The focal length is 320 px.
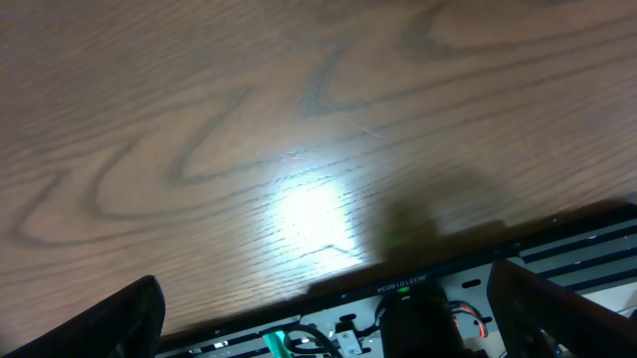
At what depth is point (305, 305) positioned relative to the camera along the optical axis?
0.31 m

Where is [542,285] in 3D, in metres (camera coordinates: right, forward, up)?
(0.051, 0.072, -0.024)

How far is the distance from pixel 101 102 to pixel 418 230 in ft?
0.99

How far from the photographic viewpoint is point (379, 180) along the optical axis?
0.28 metres

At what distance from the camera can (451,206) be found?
0.925 ft

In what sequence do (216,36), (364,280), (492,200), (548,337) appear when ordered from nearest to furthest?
(548,337) < (216,36) < (492,200) < (364,280)

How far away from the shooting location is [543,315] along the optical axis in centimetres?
7.0

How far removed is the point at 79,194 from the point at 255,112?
0.19 m

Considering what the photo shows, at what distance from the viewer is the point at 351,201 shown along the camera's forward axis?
28.8cm

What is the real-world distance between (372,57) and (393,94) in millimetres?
34

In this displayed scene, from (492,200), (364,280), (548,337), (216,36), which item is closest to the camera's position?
(548,337)

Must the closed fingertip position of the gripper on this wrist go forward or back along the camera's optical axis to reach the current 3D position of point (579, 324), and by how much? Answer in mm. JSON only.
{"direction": "back", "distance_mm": 35}

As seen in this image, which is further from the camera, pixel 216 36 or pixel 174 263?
pixel 174 263

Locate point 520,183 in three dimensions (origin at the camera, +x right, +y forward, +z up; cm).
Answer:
(17.3, 27.1, -0.5)

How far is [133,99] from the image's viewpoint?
27.7cm

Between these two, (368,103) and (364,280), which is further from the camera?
(364,280)

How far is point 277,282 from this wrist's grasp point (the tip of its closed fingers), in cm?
23.9

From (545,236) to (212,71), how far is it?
1.036 feet

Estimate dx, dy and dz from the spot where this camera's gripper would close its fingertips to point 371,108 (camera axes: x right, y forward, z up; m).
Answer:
(0.046, 0.168, 0.091)

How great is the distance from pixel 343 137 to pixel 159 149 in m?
0.16

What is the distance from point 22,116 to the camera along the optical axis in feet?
0.95

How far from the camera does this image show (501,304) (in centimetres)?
8.6

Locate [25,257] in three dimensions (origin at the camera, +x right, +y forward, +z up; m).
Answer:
(-0.304, 0.335, -0.083)

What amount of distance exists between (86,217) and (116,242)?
0.04 m

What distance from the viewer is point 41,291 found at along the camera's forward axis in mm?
347

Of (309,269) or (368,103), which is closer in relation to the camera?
(368,103)

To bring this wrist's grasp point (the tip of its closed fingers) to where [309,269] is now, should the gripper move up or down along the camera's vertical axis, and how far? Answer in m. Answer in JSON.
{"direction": "down", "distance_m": 0.054}
